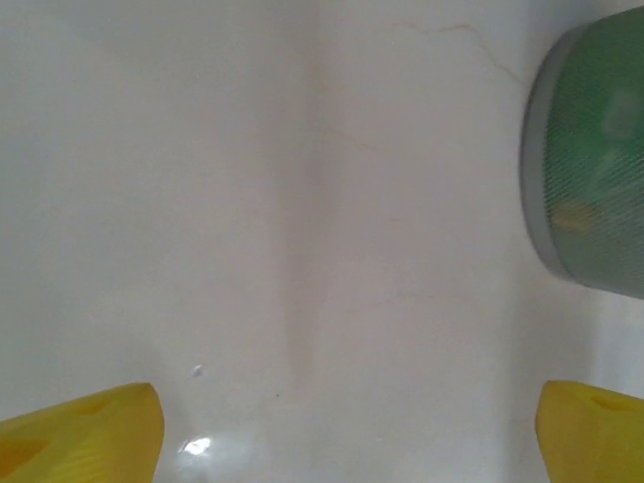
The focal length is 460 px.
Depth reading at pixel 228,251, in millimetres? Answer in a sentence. The photo places pixel 228,251 at a depth of 207 mm.
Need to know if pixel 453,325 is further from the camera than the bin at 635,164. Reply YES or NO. YES
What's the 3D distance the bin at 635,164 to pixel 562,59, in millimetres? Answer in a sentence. The straight-line distance between the bin at 635,164 and pixel 562,59 is 101 mm.
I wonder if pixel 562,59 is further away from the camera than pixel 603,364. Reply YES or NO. NO
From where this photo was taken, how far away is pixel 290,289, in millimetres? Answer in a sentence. Judging by eye, pixel 290,289 is 227 mm from the camera.
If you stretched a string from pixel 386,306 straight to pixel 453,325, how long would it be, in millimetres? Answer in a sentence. The straight-line distance between pixel 386,306 and pixel 453,325 is 64 mm.
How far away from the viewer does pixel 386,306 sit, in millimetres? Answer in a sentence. In camera coordinates, pixel 386,306 has a depth of 265 mm.
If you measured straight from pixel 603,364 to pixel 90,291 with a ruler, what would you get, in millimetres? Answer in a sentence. Pixel 603,364 and pixel 90,291 sit about 457 mm from each other.
